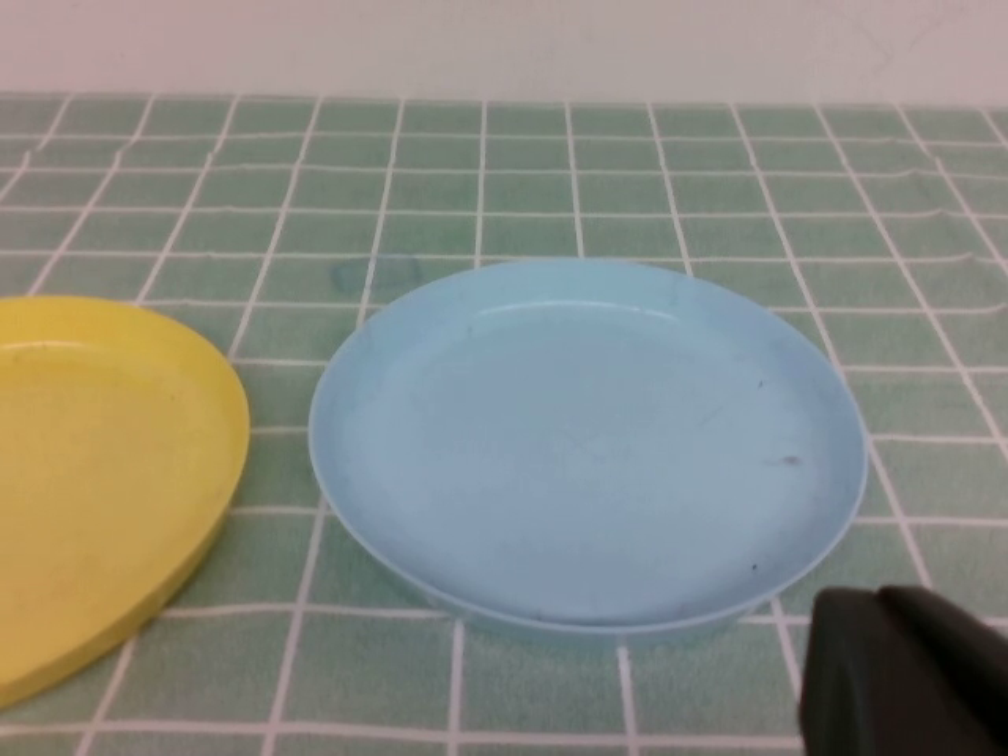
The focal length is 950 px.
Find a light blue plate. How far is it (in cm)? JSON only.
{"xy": [588, 443], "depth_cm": 34.3}
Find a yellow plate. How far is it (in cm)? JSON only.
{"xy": [101, 471], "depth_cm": 32.9}
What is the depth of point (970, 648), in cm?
9.5
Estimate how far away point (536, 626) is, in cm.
27.0
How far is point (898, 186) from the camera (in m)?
0.476
